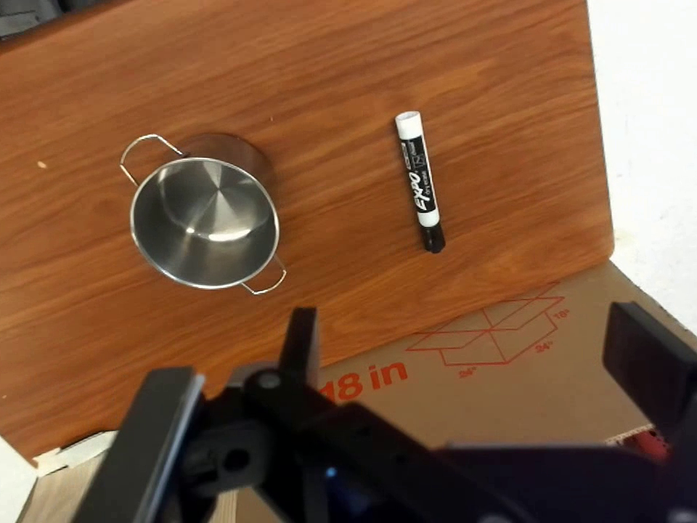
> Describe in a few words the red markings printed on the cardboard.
Open box drawing with measurements
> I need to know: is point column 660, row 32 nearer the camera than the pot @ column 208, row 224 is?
no
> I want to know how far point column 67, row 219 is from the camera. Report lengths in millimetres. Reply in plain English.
Point column 67, row 219 sits about 420 millimeters away.
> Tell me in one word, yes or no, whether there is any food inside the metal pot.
No
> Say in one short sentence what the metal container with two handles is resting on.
The metal container is on a brown wooden surface.
